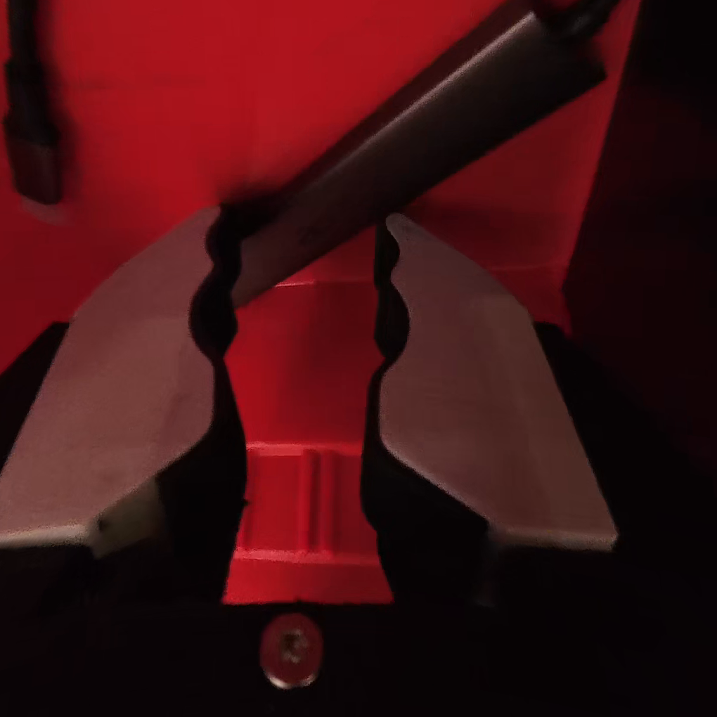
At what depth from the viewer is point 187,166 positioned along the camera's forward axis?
123mm

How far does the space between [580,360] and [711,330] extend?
0.02 meters

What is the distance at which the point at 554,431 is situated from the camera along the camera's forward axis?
8.0 centimetres

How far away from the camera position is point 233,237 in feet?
0.39

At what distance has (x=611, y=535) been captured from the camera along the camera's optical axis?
0.07 m

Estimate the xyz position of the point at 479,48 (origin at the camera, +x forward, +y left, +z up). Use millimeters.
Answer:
(86, -20, 51)

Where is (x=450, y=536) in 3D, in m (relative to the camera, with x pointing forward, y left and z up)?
(0.072, -0.010, -0.019)

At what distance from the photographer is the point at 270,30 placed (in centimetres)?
8.9

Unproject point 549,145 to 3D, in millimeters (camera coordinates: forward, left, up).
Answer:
(115, -40, 46)

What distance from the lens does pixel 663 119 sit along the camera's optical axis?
8.3 cm

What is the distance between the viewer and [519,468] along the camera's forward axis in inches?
2.96

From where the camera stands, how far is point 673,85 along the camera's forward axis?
0.08m

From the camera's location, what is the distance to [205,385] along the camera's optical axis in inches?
3.21
